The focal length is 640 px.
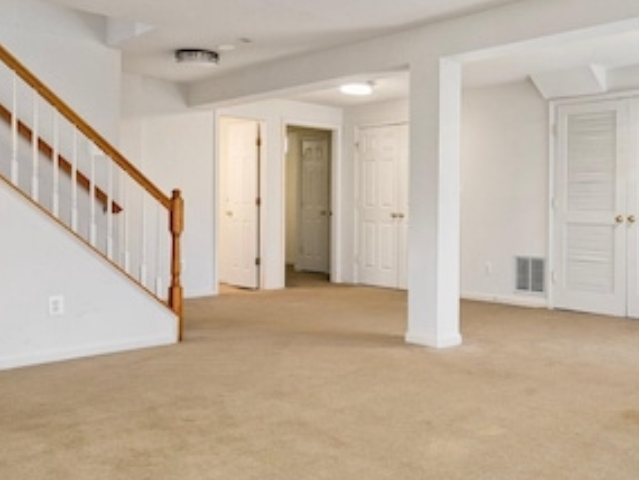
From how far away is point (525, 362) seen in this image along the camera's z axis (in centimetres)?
431

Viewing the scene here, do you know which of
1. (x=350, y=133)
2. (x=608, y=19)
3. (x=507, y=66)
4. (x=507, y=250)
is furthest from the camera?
(x=350, y=133)

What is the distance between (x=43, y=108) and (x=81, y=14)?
993mm

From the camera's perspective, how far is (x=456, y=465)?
2623 mm

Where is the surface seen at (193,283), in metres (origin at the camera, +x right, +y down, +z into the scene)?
(-1.39, 0.49, 7.91)

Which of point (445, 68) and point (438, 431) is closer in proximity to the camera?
point (438, 431)

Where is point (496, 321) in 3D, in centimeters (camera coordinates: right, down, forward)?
(169, 77, 588)

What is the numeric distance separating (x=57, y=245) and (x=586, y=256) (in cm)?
476

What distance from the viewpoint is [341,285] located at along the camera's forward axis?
28.9 ft

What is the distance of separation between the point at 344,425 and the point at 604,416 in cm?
133

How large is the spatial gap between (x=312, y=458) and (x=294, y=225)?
814cm

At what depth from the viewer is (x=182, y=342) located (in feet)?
17.5

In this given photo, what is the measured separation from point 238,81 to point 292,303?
244 cm

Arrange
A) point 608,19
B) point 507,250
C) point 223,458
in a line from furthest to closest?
1. point 507,250
2. point 608,19
3. point 223,458

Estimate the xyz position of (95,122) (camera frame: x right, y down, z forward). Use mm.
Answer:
(-1923, -1062, 6093)

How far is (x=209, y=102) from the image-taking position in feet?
24.2

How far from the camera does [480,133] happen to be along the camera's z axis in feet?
24.0

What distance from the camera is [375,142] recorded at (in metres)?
8.62

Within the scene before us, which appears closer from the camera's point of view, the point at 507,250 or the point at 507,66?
the point at 507,66

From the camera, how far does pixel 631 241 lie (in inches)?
231

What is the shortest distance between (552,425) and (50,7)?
205 inches

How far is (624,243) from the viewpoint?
5.92 m

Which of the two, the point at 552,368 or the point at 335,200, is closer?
the point at 552,368
